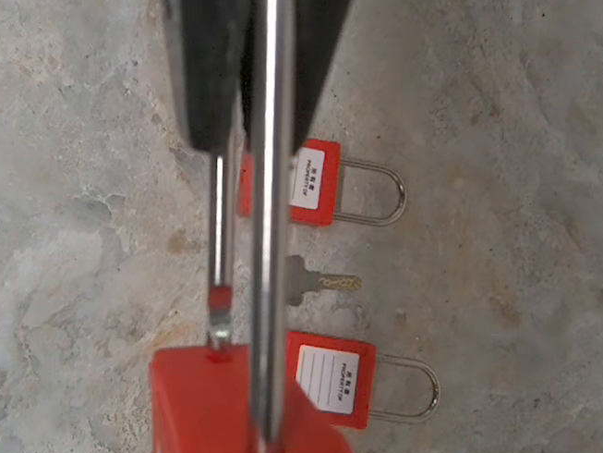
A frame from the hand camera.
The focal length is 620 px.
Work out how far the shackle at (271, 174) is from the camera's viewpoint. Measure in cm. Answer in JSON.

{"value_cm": 6}

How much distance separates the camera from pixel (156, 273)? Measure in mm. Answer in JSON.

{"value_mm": 301}

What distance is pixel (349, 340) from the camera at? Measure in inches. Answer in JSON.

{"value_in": 12}

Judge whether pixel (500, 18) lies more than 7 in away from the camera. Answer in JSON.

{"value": true}

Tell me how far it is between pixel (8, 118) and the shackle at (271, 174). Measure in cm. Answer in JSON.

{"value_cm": 26}

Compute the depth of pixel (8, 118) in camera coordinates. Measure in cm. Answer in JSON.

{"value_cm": 28}

